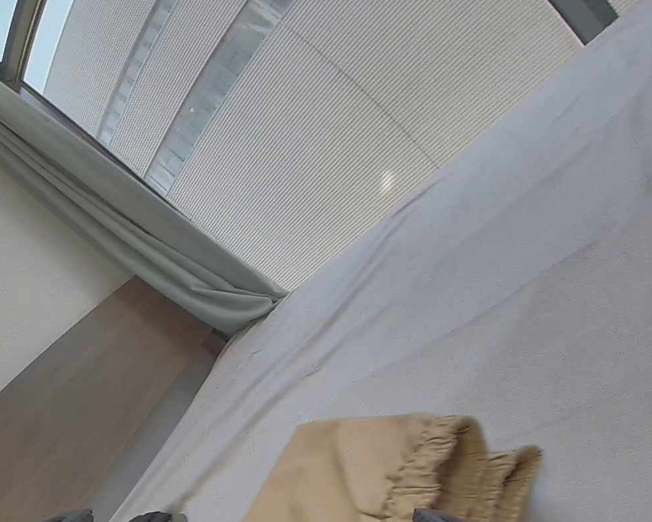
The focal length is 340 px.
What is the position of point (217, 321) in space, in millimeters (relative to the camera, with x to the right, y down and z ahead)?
(-386, 209, 1182)

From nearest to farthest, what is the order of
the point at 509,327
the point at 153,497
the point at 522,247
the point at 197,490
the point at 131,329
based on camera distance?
the point at 509,327 → the point at 522,247 → the point at 197,490 → the point at 153,497 → the point at 131,329

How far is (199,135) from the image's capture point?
1.113m

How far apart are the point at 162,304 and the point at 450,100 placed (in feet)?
3.850

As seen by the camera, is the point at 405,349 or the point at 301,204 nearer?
the point at 405,349

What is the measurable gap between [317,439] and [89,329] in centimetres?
103.0

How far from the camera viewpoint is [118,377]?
91.1 centimetres

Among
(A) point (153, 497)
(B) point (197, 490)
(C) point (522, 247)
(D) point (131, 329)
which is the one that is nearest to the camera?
(C) point (522, 247)

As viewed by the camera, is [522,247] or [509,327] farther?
[522,247]

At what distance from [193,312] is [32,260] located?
644mm

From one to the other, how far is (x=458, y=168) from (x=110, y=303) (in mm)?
1141

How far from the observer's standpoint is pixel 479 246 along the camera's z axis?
0.433 m

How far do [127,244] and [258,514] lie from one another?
3.762ft

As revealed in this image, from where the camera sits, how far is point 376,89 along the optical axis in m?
0.991

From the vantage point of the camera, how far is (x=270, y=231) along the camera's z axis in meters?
1.193

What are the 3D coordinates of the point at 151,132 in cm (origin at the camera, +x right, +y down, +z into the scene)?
(-59.4, -48.5, 112.5)

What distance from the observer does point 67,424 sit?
0.710 meters

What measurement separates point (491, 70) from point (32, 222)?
1623 mm

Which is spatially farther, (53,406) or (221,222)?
(221,222)

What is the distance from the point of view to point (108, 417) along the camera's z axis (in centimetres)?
80.9

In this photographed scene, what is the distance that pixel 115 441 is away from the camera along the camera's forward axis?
2.545 ft

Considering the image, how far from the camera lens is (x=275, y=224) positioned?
1.182 metres

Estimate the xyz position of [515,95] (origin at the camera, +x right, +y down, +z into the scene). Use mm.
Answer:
(533, -471, 914)
